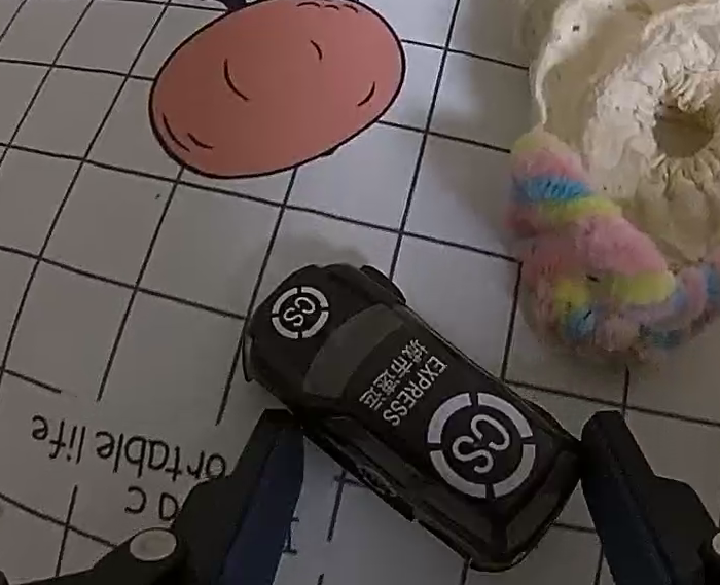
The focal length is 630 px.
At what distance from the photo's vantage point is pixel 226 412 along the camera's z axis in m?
0.134

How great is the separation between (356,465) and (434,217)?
2.46 inches

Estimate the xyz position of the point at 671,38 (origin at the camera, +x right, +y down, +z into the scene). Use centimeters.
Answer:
(6.9, -5.7, 12.2)

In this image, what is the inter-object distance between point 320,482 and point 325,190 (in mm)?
68

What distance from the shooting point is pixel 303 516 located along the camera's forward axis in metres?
0.127

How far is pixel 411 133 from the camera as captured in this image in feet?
0.512

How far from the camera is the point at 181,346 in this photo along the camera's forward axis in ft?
0.456

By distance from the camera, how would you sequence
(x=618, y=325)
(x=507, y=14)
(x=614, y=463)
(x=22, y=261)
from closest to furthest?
1. (x=614, y=463)
2. (x=618, y=325)
3. (x=22, y=261)
4. (x=507, y=14)

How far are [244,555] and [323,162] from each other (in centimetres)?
9.8

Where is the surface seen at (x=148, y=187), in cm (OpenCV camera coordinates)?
(-5.4, -2.6, 15.3)

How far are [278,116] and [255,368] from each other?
70 millimetres

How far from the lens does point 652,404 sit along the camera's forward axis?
0.431 ft

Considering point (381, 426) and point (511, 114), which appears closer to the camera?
point (381, 426)

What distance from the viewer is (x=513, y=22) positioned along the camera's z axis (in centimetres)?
16.9

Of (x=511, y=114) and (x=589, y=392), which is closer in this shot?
(x=589, y=392)

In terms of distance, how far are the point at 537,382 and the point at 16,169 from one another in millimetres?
147

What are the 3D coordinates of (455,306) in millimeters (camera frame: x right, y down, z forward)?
(21, 3, 141)

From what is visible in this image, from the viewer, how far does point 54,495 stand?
128 millimetres

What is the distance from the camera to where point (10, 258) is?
0.148 meters

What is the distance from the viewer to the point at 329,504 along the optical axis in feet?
0.417

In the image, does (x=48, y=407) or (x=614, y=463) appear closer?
(x=614, y=463)

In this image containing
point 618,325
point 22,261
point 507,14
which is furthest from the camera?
point 507,14

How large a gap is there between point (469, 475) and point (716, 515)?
0.069 metres
